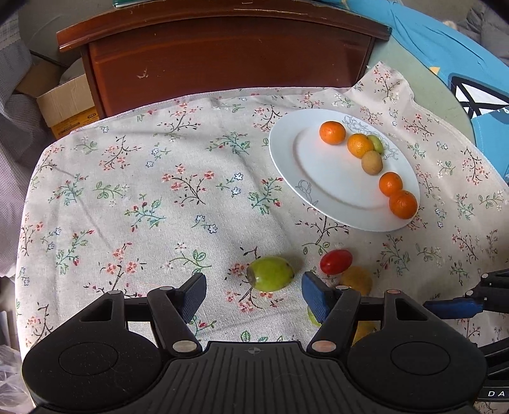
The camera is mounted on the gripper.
For a robot that picked up the white plate seen at column 286, row 159, which way would it carry it to reach the floral cloth seen at column 159, row 197, left or right in the frame?

Left.

Which side of the image would the green jujube move toward on its way to the floral cloth seen at column 159, row 197, the left or the right?

Left.

Quick one: the green jujube wider than 71 millimetres? Return a boolean.

False

